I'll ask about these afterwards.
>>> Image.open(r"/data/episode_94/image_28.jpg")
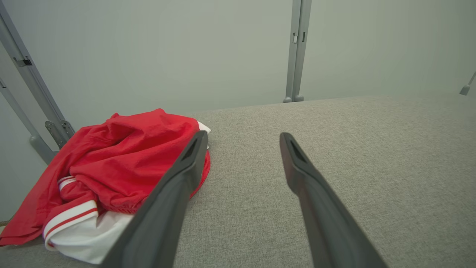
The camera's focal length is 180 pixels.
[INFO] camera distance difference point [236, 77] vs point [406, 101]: 27.2 cm
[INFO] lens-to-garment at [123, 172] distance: 18.7 cm
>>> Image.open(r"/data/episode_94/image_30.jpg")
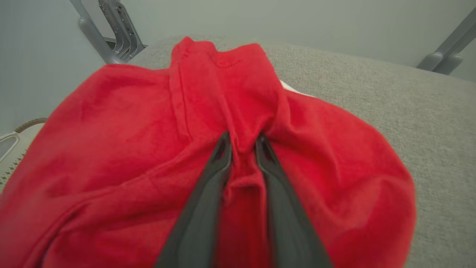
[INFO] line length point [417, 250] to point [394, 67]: 17.0 cm
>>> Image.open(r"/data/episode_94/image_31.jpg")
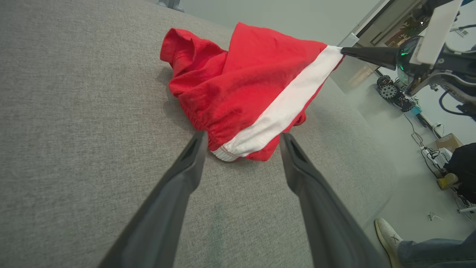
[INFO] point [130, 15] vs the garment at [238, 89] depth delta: 7.7 cm
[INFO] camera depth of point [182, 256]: 12.9 cm
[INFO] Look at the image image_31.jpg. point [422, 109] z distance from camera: 246.8 cm
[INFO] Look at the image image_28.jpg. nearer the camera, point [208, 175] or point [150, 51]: point [208, 175]
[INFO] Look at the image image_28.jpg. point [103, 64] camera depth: 63.7 cm
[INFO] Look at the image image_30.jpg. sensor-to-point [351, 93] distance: 16.0 cm
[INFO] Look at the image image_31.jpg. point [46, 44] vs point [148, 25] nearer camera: point [46, 44]
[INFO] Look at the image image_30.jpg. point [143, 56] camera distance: 21.3 cm
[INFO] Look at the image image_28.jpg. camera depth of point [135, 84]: 68.6 cm
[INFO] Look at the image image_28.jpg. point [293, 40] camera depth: 66.5 cm
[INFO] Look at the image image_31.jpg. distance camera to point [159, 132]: 16.3 cm
